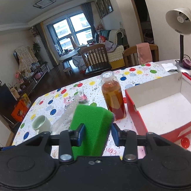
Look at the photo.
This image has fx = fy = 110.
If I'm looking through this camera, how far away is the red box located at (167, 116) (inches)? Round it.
13 in or so.
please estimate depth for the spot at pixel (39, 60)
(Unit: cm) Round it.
It's roughly 402 cm from the lens.
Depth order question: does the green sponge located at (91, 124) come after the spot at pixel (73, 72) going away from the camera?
No.
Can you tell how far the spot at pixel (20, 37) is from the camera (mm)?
The camera is 3050 mm from the spot at pixel (20, 37).
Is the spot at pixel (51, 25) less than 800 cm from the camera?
Yes.
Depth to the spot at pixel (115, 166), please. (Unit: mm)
Maybe 48 mm.
